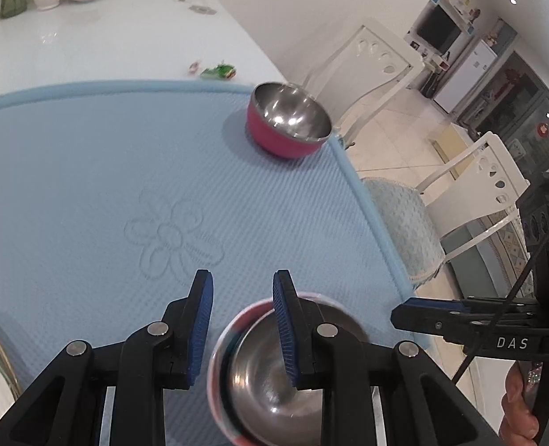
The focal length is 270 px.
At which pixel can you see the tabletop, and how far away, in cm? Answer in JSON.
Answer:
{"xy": [89, 28], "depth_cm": 37.3}

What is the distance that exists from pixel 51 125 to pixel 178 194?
0.644 ft

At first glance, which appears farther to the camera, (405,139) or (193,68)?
(405,139)

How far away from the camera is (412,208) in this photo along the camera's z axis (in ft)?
3.423

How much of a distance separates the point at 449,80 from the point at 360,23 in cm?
410.6

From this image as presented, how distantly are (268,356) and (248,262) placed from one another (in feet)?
0.381

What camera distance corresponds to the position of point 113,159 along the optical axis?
0.257 meters

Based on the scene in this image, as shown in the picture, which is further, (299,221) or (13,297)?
(299,221)

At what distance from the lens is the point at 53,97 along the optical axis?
25.2 centimetres

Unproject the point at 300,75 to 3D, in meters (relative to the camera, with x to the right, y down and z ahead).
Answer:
(0.140, -0.698, 1.170)

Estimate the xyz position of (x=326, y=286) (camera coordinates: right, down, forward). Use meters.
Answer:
(0.059, 0.071, 0.297)

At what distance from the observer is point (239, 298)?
0.818 ft

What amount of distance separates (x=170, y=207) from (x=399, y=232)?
874 mm

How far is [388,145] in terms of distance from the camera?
2.254m

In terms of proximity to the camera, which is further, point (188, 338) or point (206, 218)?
point (206, 218)

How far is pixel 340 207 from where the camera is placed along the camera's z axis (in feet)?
1.213

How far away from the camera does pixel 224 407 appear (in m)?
0.139

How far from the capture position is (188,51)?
17.30 inches
